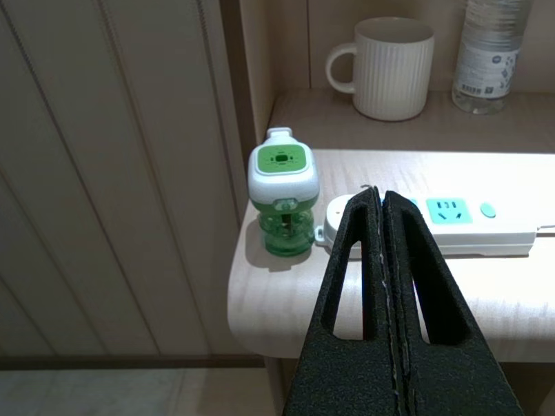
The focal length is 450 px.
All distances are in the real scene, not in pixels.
Input: what is distance between pixel 174,12 and pixel 505,64
Output: 0.420 m.
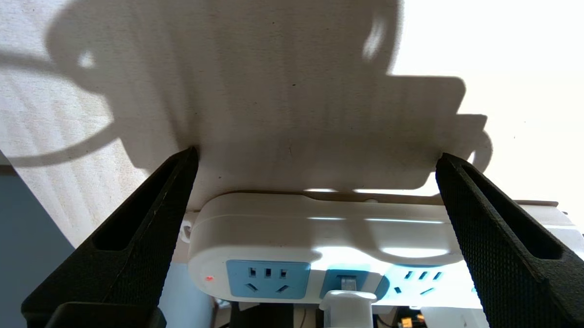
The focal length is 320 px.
Input: what is distance between pixel 509,101 and pixel 578,35
Output: 0.025 m.
